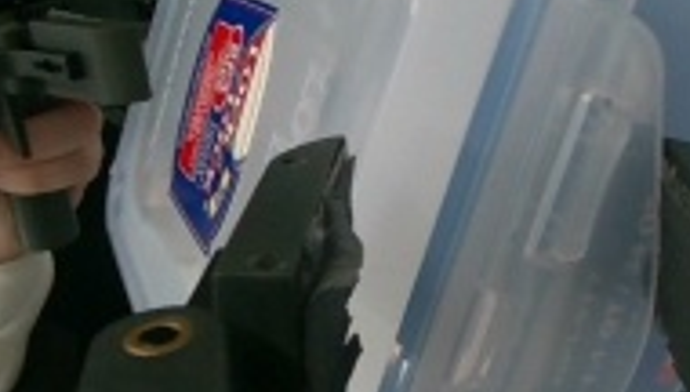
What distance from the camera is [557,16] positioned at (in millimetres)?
73

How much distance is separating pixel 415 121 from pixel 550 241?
0.021 m

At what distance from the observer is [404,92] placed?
0.093 meters

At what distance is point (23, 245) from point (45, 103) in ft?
0.236

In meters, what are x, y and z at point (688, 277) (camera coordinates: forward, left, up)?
(0.082, -0.037, -0.009)

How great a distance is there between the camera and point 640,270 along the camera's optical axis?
0.090m

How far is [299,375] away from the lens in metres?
0.071

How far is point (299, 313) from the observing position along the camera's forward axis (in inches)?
2.79

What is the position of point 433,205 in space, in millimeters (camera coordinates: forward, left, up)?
(84, -10, -1)

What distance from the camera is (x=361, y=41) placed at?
0.355ft

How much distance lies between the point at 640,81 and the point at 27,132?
25.1cm

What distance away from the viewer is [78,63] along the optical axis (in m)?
0.233

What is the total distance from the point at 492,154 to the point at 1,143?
0.845ft

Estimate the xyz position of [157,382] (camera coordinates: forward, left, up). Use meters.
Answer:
(0.059, 0.013, -0.013)

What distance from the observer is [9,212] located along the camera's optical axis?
1.076 feet

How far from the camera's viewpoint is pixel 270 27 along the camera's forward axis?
6.30 inches

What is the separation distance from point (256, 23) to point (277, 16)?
0.042ft
